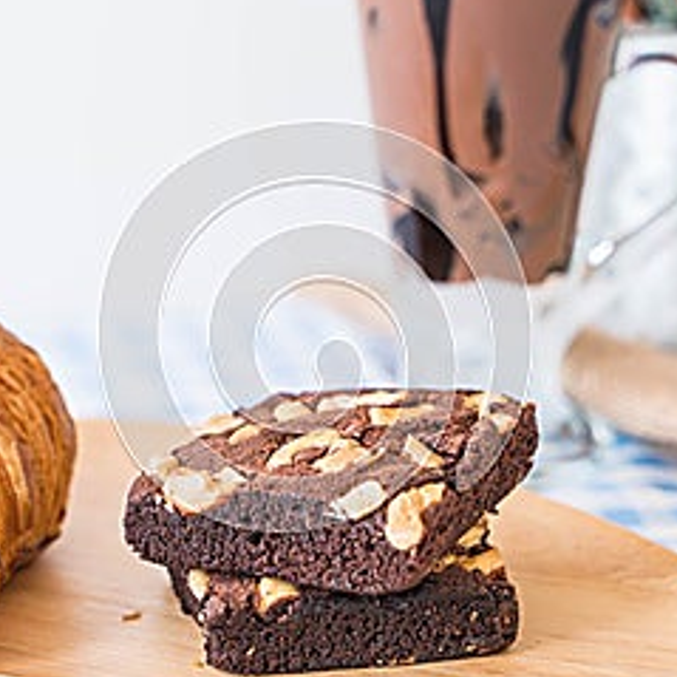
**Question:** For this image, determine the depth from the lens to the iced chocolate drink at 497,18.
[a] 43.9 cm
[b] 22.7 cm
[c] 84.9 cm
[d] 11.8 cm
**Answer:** c

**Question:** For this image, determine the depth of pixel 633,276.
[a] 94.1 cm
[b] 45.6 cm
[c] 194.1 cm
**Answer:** a

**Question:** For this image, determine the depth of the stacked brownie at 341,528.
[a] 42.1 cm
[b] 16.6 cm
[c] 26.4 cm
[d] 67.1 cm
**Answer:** d

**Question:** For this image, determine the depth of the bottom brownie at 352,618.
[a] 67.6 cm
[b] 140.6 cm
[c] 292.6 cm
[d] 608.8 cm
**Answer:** a

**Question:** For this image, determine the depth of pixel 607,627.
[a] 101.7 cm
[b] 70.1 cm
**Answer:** b

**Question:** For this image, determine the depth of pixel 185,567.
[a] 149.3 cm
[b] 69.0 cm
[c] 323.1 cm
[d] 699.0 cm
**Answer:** b

